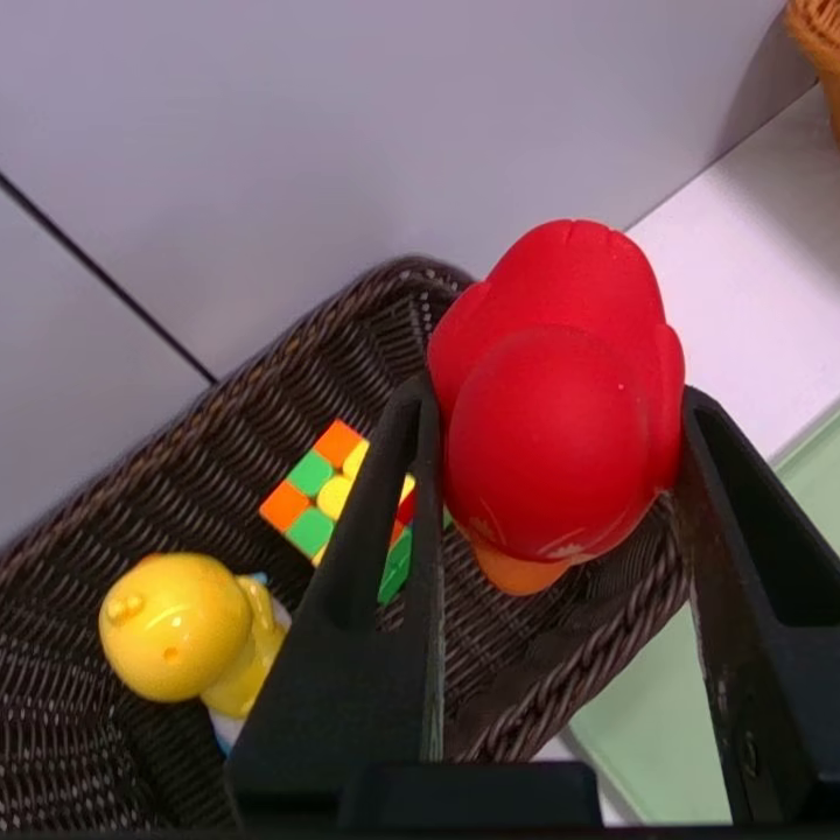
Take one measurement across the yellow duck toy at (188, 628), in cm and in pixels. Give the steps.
Real size ≈ 5.2 cm
Opposite edges: (155, 700), (220, 563)
Apparent size = sqrt((220 - 155)^2 + (700 - 563)^2) = 152 px
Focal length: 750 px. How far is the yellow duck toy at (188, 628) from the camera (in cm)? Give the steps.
Depth = focal length * real size / apparent size = 750 * 5.2 / 152 = 25.7 cm
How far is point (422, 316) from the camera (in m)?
0.35
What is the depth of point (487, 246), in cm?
38.5
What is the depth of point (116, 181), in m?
0.24
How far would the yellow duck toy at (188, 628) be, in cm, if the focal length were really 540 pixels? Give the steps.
Depth = focal length * real size / apparent size = 540 * 5.2 / 152 = 18.5 cm
